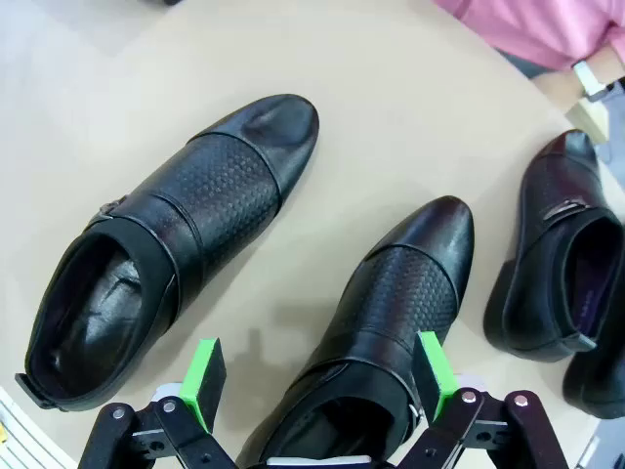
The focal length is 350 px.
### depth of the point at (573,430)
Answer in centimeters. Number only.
27.6

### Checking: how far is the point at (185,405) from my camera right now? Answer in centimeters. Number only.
9.2

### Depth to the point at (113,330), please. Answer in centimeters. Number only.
16.6

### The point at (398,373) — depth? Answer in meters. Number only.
0.170

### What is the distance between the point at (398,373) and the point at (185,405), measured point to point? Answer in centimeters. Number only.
11.5

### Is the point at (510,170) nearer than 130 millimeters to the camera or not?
No

